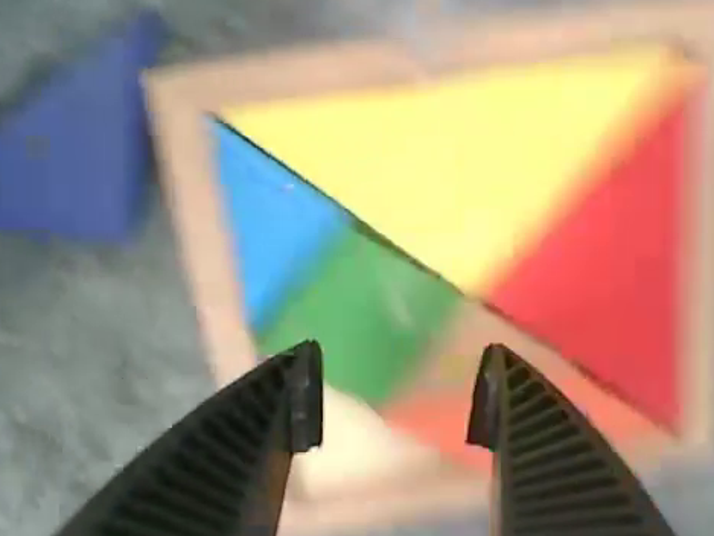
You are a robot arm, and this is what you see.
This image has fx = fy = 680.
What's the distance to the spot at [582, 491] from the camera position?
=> ~0.092m
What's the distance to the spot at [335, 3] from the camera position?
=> ~0.141m
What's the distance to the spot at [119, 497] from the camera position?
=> ~0.089m
